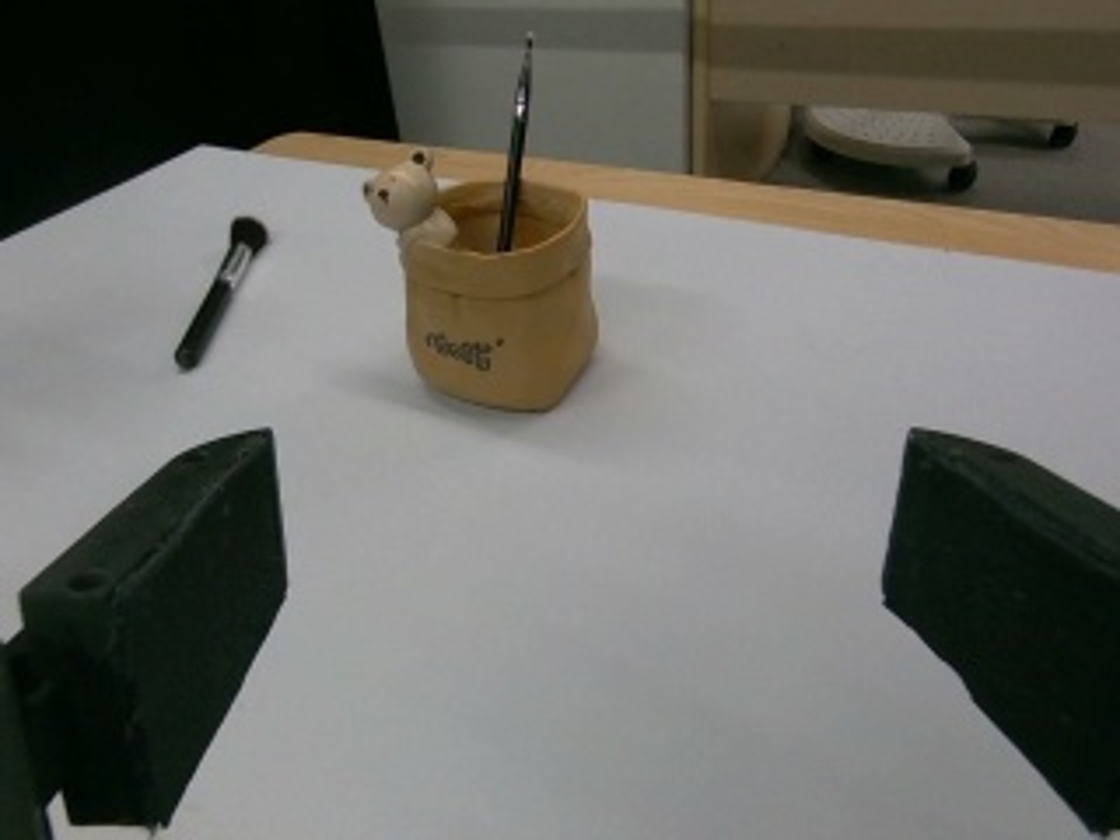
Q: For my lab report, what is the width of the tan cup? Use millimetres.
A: Roughly 75 mm.
